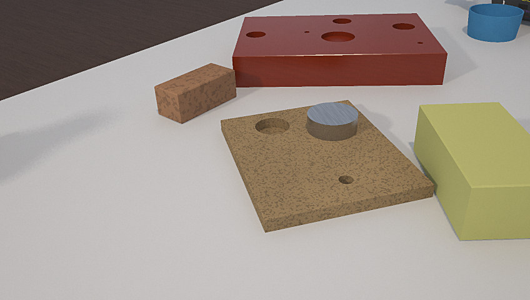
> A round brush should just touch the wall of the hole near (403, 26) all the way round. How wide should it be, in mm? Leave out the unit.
22
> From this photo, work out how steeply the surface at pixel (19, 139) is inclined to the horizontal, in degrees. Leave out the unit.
0
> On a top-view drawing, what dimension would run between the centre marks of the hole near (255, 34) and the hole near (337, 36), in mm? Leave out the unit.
80
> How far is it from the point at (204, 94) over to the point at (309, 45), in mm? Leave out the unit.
116
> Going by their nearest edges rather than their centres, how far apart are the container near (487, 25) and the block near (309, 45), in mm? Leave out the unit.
61
